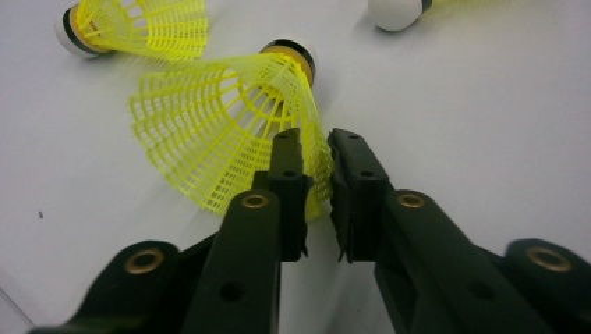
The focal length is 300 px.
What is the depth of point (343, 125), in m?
0.133
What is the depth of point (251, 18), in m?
0.183
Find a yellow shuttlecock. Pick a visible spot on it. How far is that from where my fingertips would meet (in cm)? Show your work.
Where the fingertips would meet: at (322, 172), depth ≈ 11.2 cm
Yellow shuttlecock: at (152, 28), depth ≈ 17.8 cm
Ahead = object depth - fingertip depth = 17.8 - 11.2 = 6.6 cm
Right of the fingertips ≈ -9.5 cm
Down from the fingertips ≈ -8.4 cm
Total distance = sqrt(ahead^2 + right^2 + down^2) = sqrt(6.6^2 + (-9.5)^2 + (-8.4)^2) = 14.3 cm
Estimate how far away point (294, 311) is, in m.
0.099
